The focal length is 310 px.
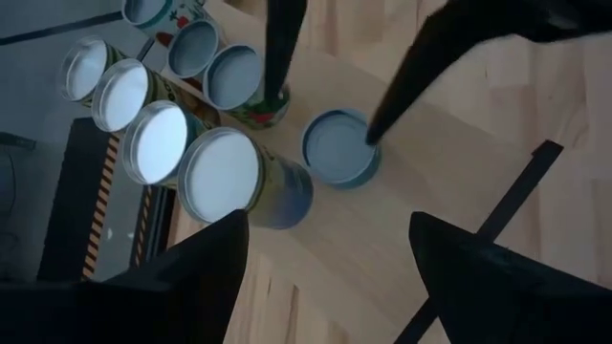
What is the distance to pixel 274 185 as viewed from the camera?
21.7 centimetres

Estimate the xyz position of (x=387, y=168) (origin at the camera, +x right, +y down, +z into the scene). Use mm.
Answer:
(69, -6, 268)

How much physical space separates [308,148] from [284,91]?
0.077 m

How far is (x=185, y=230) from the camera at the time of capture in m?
0.508

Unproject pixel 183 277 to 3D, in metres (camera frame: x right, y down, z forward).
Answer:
(-0.025, 0.020, 0.061)

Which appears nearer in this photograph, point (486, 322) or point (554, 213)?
point (486, 322)

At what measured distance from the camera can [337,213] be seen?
0.276 meters

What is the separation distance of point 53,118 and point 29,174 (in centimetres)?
43.4

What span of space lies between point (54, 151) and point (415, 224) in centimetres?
275.4

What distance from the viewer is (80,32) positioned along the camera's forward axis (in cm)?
230.5

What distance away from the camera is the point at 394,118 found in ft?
0.477

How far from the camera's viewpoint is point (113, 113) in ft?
0.887

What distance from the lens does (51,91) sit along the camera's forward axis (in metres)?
2.312

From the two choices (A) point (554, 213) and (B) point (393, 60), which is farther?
(B) point (393, 60)

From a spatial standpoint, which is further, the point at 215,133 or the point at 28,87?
the point at 28,87

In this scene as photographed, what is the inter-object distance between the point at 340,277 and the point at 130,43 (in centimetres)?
239.0

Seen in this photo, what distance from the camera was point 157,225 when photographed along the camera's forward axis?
0.515 metres
